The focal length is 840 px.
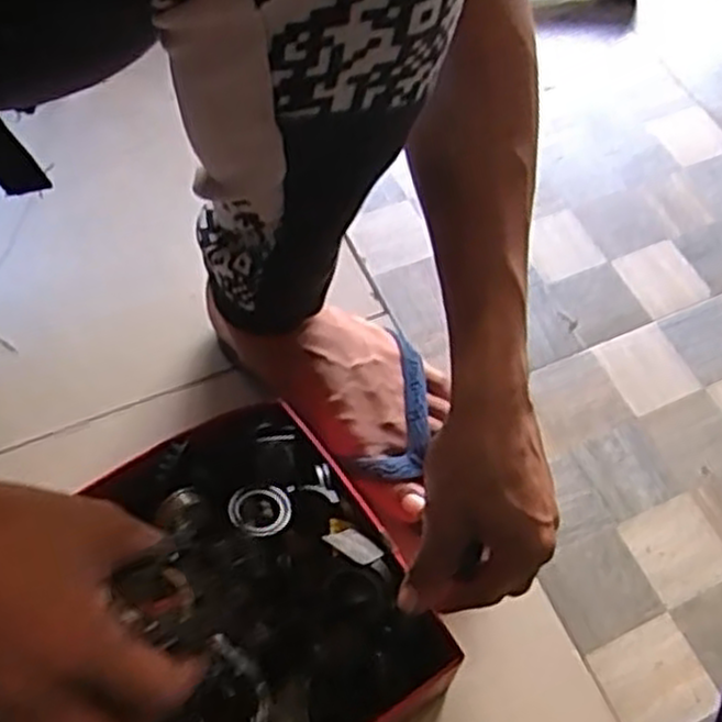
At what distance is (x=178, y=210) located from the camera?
0.749 metres

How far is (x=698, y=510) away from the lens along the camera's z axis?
0.606 m

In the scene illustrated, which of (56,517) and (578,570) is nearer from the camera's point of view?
(56,517)

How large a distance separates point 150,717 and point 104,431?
0.313 meters

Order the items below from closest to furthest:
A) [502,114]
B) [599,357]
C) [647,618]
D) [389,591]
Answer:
[502,114] → [389,591] → [647,618] → [599,357]

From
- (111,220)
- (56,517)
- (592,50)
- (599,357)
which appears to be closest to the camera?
(56,517)

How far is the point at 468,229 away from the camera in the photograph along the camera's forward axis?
1.456 feet

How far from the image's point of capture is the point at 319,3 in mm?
280

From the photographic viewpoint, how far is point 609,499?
1.998 ft

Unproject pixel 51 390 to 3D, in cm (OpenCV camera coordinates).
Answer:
(-23.7, 2.2, 66.0)

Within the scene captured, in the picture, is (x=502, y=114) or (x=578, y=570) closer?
(x=502, y=114)

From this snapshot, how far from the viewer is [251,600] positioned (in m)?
0.495

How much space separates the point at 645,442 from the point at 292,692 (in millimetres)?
326

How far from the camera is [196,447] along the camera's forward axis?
0.530 meters

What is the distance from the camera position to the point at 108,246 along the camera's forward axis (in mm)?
732

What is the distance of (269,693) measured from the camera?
474 mm

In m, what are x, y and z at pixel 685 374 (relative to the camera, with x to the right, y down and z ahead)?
(0.263, 0.010, 0.666)

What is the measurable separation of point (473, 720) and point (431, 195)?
0.323 meters

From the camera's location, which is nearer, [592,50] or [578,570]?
[578,570]

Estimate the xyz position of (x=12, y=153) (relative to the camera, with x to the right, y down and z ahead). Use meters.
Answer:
(-0.167, -0.101, 0.411)

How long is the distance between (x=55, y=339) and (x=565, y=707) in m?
0.467

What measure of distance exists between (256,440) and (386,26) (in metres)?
0.302

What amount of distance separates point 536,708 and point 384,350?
0.258 m
